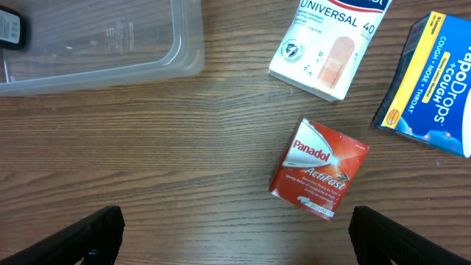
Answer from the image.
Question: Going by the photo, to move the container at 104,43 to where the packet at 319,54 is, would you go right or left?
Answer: right

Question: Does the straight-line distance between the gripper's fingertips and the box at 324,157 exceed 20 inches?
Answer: Nope

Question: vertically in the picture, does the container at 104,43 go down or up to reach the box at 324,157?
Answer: down

